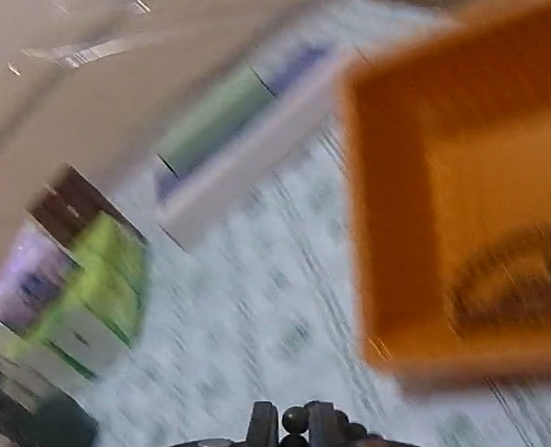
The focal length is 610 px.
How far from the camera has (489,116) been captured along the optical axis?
1.260 ft

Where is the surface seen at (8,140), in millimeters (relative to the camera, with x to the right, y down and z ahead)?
(-806, -260, 1720)

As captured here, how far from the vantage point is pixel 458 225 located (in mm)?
397

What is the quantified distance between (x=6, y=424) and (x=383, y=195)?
0.465 m

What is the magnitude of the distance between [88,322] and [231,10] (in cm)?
116.4

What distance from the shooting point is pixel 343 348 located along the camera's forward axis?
0.448m

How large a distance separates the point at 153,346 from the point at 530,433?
0.475 m

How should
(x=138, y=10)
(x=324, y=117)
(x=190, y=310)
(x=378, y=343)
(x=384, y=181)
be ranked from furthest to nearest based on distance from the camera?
(x=138, y=10)
(x=324, y=117)
(x=190, y=310)
(x=384, y=181)
(x=378, y=343)

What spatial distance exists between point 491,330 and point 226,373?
0.890 ft

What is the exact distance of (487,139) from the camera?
1.265 feet

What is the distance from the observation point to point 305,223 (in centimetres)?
64.1

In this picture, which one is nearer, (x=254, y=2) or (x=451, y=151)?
(x=451, y=151)

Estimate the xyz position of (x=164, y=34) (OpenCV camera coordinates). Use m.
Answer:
(-0.311, -0.531, 1.641)

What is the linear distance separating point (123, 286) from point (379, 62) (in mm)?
520

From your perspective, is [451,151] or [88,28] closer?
[451,151]

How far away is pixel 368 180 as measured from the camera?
39.4 centimetres

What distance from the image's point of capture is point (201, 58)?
1.669 m

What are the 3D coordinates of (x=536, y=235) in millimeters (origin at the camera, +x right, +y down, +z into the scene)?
(159, 6, 351)

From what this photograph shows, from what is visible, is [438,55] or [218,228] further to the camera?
[218,228]

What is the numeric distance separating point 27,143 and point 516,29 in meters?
1.656

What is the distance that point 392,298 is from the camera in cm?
38.1

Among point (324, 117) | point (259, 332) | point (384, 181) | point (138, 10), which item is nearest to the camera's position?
point (384, 181)

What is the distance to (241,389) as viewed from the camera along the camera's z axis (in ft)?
1.646
